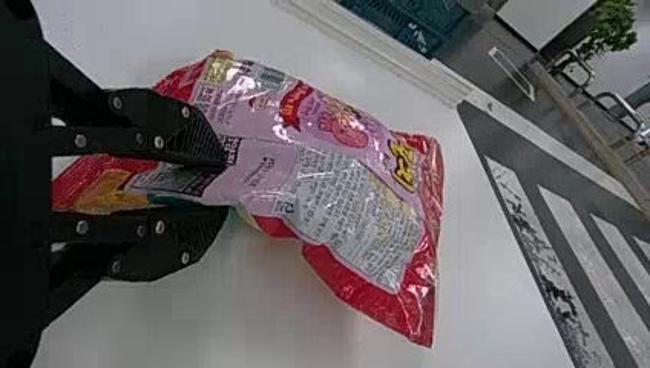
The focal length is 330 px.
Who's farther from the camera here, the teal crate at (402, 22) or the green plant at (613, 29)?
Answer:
green plant
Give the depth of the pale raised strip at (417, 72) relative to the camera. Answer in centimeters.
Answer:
56.0
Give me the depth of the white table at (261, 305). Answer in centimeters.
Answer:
20.6
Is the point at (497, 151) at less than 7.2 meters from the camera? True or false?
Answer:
true
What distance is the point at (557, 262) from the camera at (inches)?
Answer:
90.1
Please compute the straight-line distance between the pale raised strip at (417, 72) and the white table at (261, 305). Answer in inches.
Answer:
18.9
